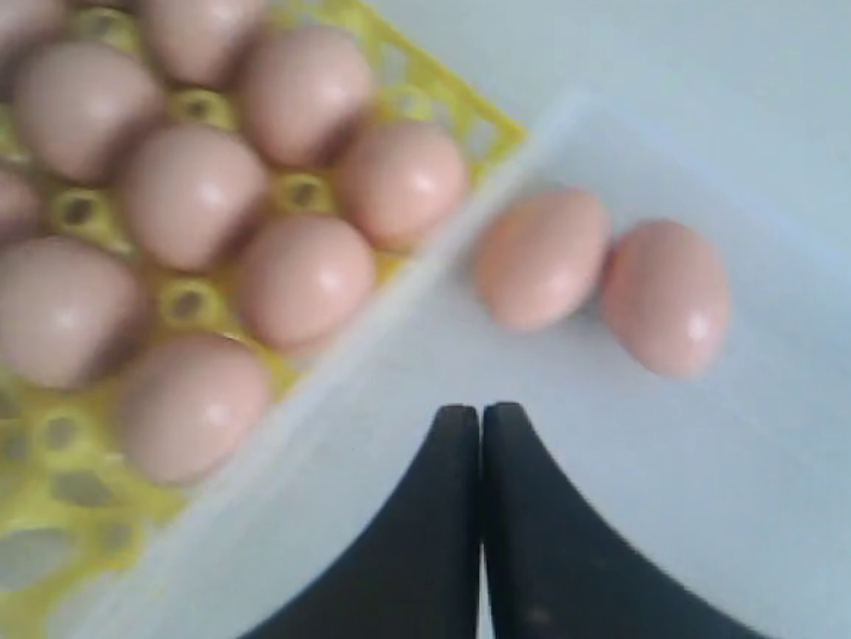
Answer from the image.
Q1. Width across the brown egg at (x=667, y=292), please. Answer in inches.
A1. approx. 1.6 inches

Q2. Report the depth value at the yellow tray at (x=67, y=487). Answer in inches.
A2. approx. 8.7 inches

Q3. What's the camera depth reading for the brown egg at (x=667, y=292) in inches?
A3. approx. 9.5 inches

